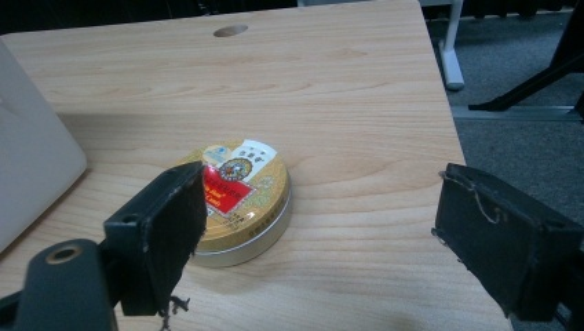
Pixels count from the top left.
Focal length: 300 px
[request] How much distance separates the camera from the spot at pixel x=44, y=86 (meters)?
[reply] 0.353 m
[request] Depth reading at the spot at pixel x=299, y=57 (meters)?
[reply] 0.315 m
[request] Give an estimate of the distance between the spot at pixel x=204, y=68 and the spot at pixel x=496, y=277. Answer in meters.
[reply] 0.324 m
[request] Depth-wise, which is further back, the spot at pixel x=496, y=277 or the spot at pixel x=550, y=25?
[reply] the spot at pixel x=550, y=25
